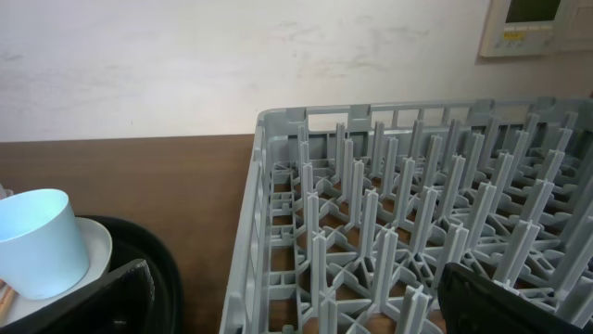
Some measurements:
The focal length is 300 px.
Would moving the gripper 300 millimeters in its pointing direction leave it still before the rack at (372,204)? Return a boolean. false
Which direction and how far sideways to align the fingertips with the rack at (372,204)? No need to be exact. right 0.07 meters
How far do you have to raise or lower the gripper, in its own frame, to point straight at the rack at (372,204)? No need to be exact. down 0.07 meters
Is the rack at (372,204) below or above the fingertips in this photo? above
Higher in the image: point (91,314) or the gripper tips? the gripper tips
